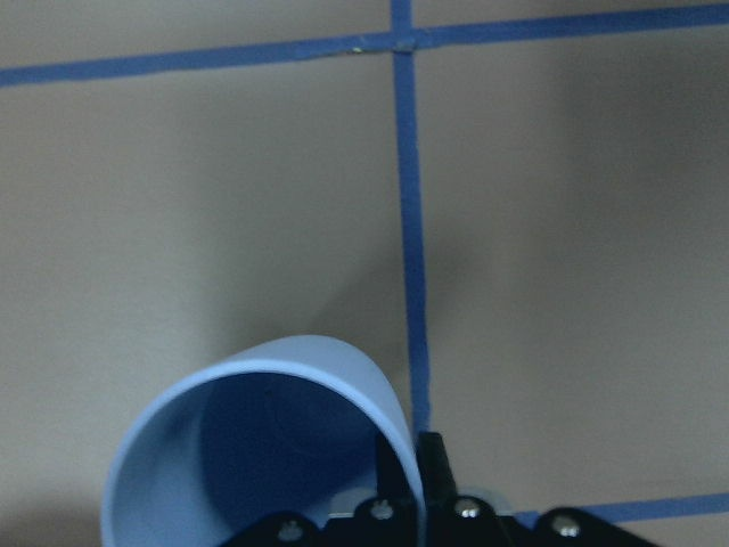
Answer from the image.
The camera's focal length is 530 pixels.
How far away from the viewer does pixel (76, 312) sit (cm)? roughly 24.9 centimetres
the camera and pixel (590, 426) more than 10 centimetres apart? yes
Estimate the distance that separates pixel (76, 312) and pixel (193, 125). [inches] roughly 4.1 inches
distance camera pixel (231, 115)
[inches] roughly 9.7 inches
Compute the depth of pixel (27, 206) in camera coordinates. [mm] roughly 247 millimetres
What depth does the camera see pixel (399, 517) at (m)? roughly 0.110 metres
